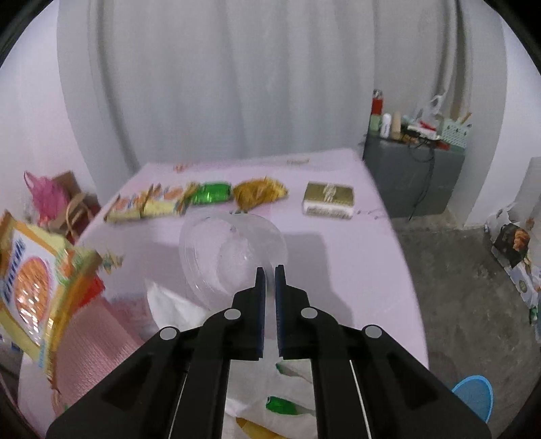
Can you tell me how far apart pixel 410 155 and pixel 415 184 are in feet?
0.540

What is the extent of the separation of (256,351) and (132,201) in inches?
15.57

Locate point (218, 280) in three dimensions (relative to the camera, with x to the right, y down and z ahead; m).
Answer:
(-0.038, 0.043, 0.152)

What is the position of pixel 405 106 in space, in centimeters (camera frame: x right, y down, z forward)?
(72.1, -61.2, 78.8)

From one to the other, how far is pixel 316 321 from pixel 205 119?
959 millimetres

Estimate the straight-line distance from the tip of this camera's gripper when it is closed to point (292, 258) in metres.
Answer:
0.120

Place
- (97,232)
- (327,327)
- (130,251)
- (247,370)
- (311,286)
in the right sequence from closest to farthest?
1. (327,327)
2. (247,370)
3. (311,286)
4. (130,251)
5. (97,232)

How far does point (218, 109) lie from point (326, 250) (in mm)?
820

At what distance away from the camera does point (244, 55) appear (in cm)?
64.2

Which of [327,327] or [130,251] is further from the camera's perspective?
[130,251]

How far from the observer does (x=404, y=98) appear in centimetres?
75.9

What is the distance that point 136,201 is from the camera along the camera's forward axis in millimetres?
345

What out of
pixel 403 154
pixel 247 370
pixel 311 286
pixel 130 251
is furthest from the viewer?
pixel 403 154

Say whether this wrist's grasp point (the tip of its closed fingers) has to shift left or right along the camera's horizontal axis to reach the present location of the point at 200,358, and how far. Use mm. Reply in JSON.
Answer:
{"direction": "left", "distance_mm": 23}

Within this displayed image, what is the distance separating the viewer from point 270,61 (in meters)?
0.651

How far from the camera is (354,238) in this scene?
262mm

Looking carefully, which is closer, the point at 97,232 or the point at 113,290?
the point at 113,290

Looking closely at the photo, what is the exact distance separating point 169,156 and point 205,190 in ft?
2.602

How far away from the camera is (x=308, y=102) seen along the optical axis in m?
0.735

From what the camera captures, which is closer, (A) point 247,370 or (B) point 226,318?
(B) point 226,318

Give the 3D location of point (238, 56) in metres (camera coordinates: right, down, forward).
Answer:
(-0.119, -0.682, 0.646)

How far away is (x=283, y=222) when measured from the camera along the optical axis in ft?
0.964

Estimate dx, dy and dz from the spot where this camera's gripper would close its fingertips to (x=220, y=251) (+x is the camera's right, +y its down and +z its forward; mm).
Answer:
(-35, -16, 19)

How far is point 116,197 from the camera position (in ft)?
1.369

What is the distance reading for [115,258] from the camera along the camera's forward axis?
262 mm

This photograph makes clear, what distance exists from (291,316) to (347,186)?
10.46 inches

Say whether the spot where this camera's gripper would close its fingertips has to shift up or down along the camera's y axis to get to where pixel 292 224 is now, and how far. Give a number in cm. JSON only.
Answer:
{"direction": "up", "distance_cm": 3.5}
